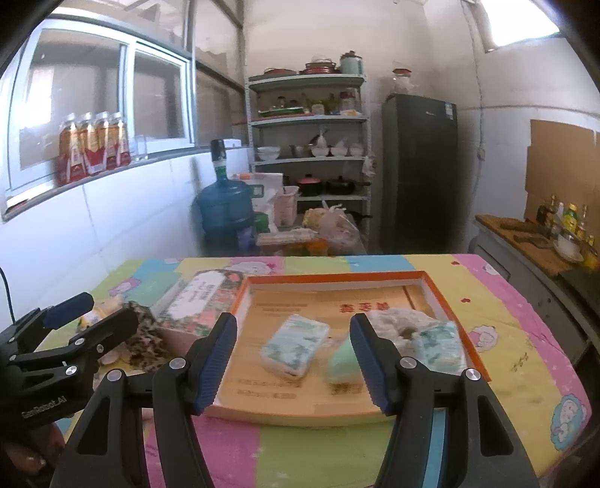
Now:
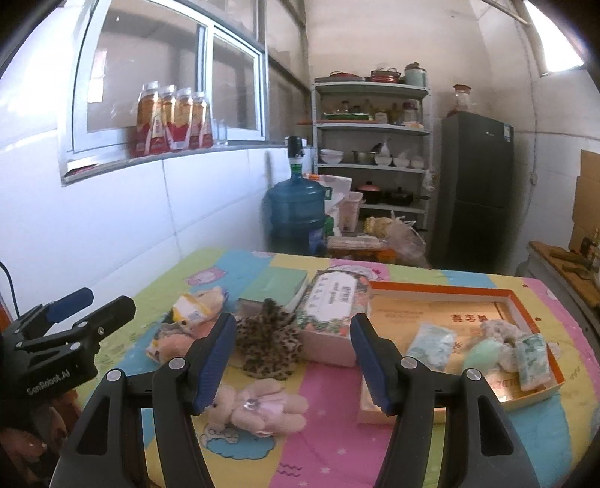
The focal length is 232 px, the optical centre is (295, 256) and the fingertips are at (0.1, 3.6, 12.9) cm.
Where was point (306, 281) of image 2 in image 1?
[181, 283]
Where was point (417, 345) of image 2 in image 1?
[275, 341]
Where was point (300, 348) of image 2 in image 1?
[161, 343]
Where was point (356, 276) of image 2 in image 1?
[227, 273]
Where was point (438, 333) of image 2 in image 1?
[303, 327]
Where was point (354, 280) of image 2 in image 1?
[222, 278]
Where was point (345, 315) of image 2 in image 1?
[198, 312]
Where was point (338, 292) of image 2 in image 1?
[200, 290]
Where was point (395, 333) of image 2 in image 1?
[267, 328]
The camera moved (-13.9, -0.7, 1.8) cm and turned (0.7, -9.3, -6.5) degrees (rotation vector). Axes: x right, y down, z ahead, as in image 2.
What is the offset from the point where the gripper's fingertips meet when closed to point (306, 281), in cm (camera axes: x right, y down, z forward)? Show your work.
In image 1: (181, 283)
Lens distortion: too large to triangulate
Depth by eye ≈ 32.1 cm
Right of the camera = (x - centre x) · depth / focal length = (306 - 295) · 32.1 / 232 = 1.5 cm
Down from the camera = (y - centre y) · depth / focal length = (281 - 256) · 32.1 / 232 = 3.5 cm
From the fingertips = (right, down, depth) - fingertips = (1.5, 3.5, 32.1) - (0.1, 3.6, 12.9) = (1.4, -0.1, 19.2) cm
Between the fingers? no
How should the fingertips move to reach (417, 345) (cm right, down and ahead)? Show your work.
In image 1: (275, 341)
Lens distortion: too large to triangulate
Depth by eye ≈ 23.1 cm
Right of the camera ≈ 14.5 cm
Down from the camera ≈ 10.4 cm
From the fingertips = (right, down, depth) - fingertips = (14.5, 10.4, 23.1) - (0.1, 3.6, 12.9) = (14.4, 6.8, 10.2) cm
Between the fingers? no
